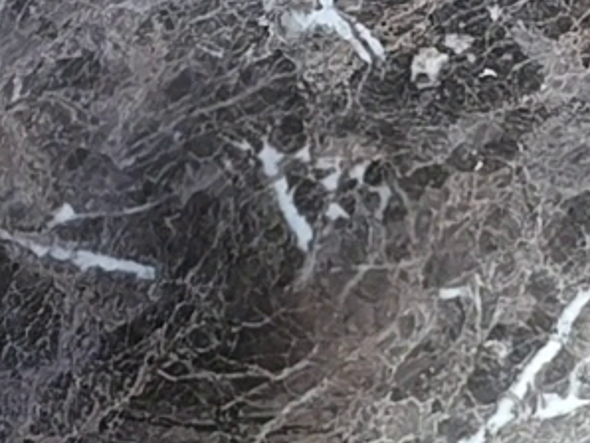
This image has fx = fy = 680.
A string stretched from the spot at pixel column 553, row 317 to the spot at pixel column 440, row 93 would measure 8.9 centimeters.
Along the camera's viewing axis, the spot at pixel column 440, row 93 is 23.8 centimeters out.
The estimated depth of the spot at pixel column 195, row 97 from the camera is 24.5 centimeters.
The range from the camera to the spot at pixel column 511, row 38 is 24.0 centimeters.
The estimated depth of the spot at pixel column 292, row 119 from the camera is 24.1 centimeters.
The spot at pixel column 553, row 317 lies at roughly 22.4 centimeters from the camera.
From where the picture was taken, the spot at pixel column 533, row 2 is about 24.1 centimeters away.
